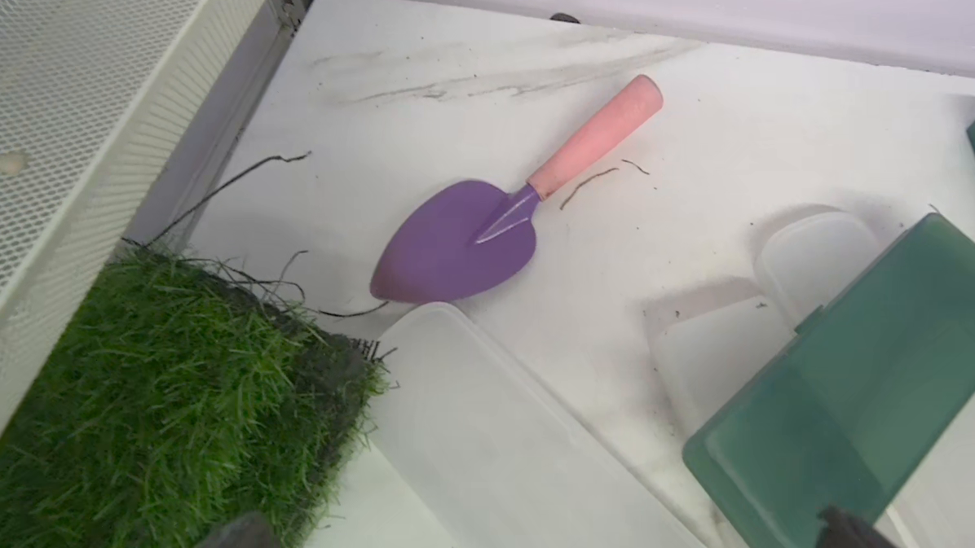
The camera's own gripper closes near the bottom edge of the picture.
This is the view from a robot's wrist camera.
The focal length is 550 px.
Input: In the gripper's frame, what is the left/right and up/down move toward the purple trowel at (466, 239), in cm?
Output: left 5.4 and down 6.4
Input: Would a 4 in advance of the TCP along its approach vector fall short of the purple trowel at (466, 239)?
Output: Yep
